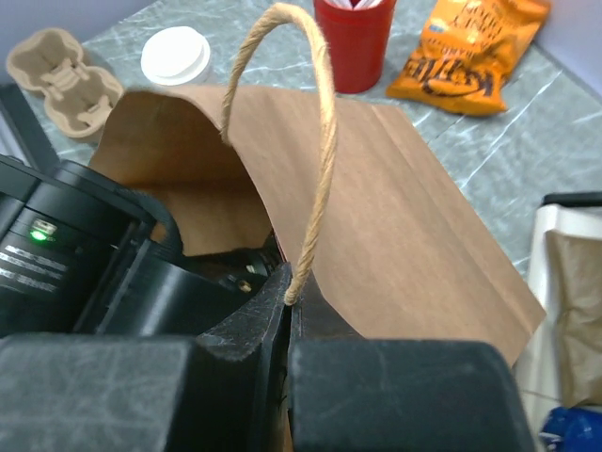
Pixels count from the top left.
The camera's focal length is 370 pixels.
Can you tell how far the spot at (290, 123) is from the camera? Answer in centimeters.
19.4 cm.
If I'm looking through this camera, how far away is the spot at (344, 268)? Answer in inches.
7.2 in.
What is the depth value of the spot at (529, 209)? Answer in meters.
0.500 m.
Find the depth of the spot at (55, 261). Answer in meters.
0.162 m.
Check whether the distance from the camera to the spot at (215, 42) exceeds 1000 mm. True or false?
False.
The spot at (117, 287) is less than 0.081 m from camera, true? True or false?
False.
